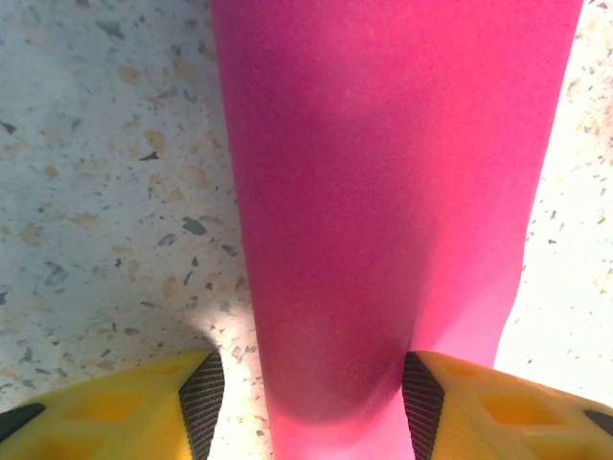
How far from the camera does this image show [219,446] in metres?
0.105

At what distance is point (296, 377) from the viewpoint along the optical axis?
0.097m

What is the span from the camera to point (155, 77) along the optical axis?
6.3 cm

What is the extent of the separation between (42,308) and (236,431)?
0.202 ft

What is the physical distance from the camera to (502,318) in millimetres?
124

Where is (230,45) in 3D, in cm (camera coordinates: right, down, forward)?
(-1.3, -3.1, 6.3)

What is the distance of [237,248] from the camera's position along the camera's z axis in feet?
0.267

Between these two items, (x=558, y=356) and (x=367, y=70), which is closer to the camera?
(x=367, y=70)

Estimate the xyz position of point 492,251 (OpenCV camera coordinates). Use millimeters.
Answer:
(54, 6, 107)

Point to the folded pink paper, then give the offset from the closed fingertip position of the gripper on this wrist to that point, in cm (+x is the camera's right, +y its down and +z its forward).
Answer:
(383, 192), offset (1.6, -4.3, -0.9)

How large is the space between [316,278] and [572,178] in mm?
84

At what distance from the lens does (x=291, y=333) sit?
91 mm

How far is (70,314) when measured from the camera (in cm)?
7.5

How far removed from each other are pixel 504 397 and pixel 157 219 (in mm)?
73

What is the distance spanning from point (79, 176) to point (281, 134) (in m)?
0.037

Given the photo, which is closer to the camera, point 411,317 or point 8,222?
point 8,222

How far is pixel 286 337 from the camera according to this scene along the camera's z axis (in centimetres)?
9.1

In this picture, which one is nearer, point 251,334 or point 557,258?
point 251,334
